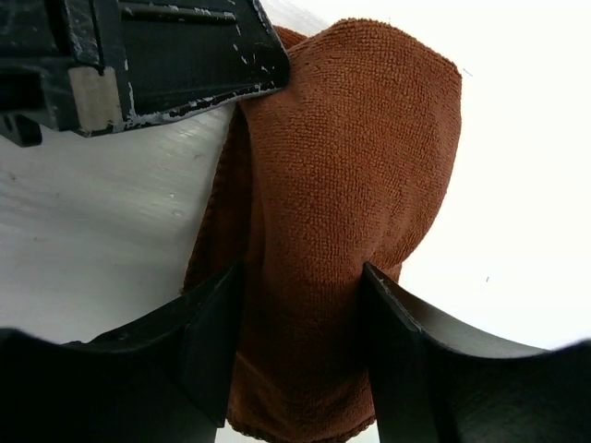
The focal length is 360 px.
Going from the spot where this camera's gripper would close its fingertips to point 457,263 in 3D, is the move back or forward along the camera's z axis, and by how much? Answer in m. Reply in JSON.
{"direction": "forward", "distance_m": 0.091}

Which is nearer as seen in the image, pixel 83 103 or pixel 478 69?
pixel 83 103

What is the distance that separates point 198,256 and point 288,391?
65 mm

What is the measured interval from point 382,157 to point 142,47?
7.8 centimetres

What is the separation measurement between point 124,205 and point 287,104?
0.252 feet

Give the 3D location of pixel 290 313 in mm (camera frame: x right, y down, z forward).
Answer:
(-4, 29, 122)

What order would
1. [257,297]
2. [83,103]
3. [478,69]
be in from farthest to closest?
[478,69] → [257,297] → [83,103]

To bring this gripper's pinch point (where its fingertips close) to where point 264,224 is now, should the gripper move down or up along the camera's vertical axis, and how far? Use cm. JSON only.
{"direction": "up", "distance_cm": 1.9}

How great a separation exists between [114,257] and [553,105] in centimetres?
28.5

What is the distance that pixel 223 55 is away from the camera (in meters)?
0.105

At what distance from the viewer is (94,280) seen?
0.145 metres

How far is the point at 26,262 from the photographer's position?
0.133 meters

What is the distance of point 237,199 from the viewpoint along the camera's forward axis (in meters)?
0.151

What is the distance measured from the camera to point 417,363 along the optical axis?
0.072 m

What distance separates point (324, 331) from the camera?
0.405 ft

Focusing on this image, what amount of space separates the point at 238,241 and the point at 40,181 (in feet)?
0.247

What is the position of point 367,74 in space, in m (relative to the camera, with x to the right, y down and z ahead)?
(0.021, -0.050, 0.119)

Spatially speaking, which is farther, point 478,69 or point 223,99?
point 478,69

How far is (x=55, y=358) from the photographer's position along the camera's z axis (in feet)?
0.138

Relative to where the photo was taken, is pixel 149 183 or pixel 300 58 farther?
pixel 149 183

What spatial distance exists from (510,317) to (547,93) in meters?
0.167

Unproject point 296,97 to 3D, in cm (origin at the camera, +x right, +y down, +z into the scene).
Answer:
(-0.2, -4.3, 12.0)

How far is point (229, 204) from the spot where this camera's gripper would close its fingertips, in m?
0.040

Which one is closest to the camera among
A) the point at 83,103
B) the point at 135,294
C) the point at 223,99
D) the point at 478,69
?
the point at 83,103

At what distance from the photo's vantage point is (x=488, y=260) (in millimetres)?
255

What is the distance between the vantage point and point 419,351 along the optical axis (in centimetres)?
7.1

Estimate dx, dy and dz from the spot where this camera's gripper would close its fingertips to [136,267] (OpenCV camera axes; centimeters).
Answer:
(-6.8, -0.1, 0.2)
